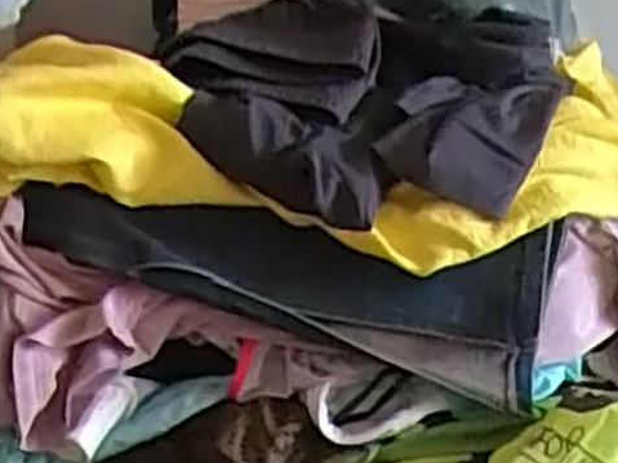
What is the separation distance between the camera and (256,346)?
2.412 feet

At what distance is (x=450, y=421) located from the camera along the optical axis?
0.721 meters

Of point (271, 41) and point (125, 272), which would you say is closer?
point (125, 272)

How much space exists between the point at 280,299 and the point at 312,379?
0.227 ft

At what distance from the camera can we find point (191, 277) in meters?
0.704

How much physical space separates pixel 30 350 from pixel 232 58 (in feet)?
0.872

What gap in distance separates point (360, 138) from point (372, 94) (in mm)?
34

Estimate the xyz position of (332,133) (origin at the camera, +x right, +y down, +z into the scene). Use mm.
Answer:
(18, -75, 762)

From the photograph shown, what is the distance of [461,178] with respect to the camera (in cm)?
73.6

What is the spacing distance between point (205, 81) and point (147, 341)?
0.658 feet

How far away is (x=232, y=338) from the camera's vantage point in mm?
736

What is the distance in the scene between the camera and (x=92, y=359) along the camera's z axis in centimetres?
69.8

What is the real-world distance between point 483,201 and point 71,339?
12.27 inches

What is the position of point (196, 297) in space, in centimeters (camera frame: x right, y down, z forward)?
(-8.0, 4.7, 71.5)

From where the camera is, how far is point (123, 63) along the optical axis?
0.729 metres

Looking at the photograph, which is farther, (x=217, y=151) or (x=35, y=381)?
(x=217, y=151)

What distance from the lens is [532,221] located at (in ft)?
2.370

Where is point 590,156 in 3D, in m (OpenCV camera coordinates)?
(0.212, -0.057, 0.740)

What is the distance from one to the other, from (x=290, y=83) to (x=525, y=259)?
8.65 inches

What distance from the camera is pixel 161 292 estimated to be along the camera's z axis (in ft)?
2.324

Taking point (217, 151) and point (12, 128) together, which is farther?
point (217, 151)
